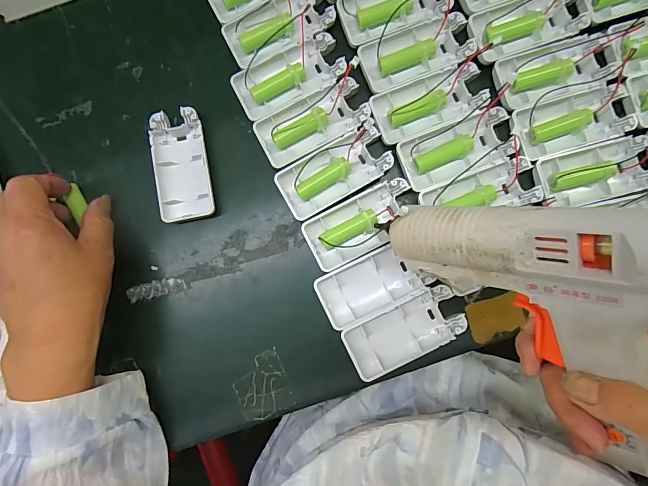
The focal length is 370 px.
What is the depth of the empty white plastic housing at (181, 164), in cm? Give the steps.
Edge pixels: (179, 106), (197, 218)
Actual size ≈ 9.7 cm
Apparent size = √((197 − 179)² + (218 − 106)²) = 113 px
Distance = focal length × actual size ÷ apparent size = 370 × 9.7 ÷ 113 = 31.8 cm
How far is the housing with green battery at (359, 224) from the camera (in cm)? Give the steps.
Edge pixels: (306, 240), (409, 186)
Actual size ≈ 9.6 cm
Apparent size = √((409 − 306)² + (240 − 186)²) = 116 px
Distance = focal length × actual size ÷ apparent size = 370 × 9.6 ÷ 116 = 30.6 cm
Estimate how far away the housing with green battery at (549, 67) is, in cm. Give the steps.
Edge pixels: (494, 85), (619, 38)
Actual size ≈ 11.1 cm
Apparent size = √((619 − 494)² + (85 − 38)²) = 134 px
Distance = focal length × actual size ÷ apparent size = 370 × 11.1 ÷ 134 = 30.6 cm
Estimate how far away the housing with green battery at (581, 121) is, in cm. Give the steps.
Edge pixels: (511, 131), (627, 95)
Actual size ≈ 10.1 cm
Apparent size = √((627 − 511)² + (131 − 95)²) = 121 px
Distance = focal length × actual size ÷ apparent size = 370 × 10.1 ÷ 121 = 30.9 cm
